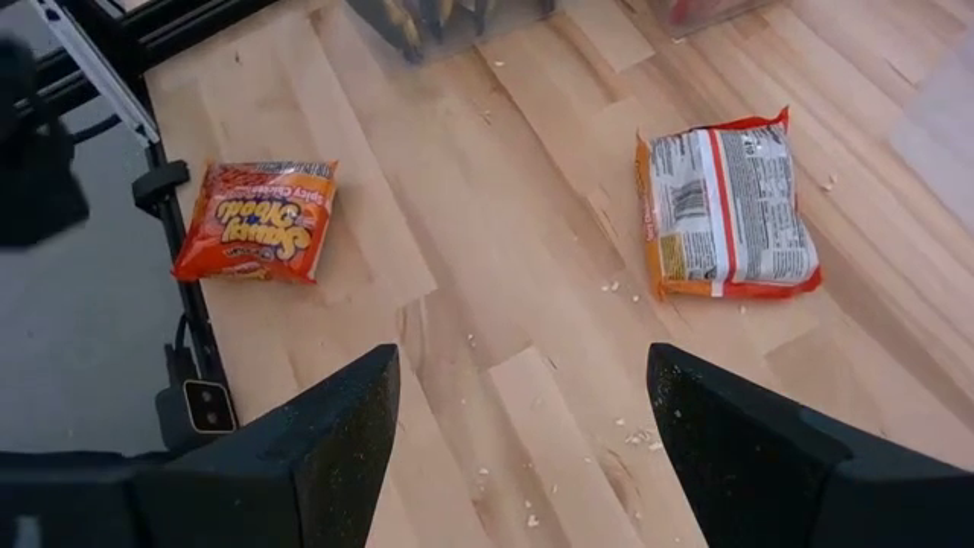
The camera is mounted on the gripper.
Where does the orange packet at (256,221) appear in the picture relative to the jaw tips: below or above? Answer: above
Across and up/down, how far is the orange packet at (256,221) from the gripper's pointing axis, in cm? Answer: 19.9 to the left / 4.5 down
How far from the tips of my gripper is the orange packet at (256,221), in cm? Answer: 36.5
